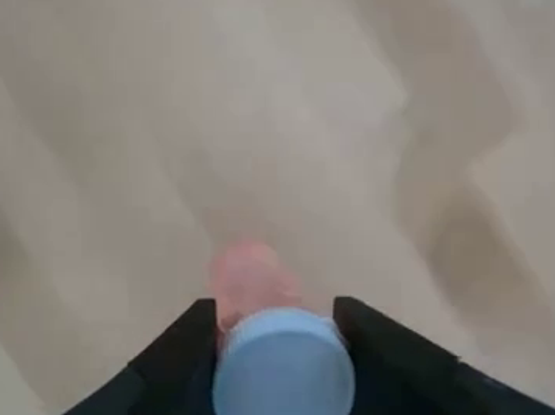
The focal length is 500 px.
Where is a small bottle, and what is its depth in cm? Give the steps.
Location: (283, 378)
Endpoints: (220, 350), (344, 347)
Span in the image = √((344 - 220)² + (350 - 347)²) = 124 px
Real span ≈ 2.2 cm
Distance from the camera = focal length × real span / span in the image = 500 × 2.2 / 124 = 8.9 cm
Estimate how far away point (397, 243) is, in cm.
28.7
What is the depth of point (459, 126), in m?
0.282
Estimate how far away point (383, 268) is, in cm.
28.8
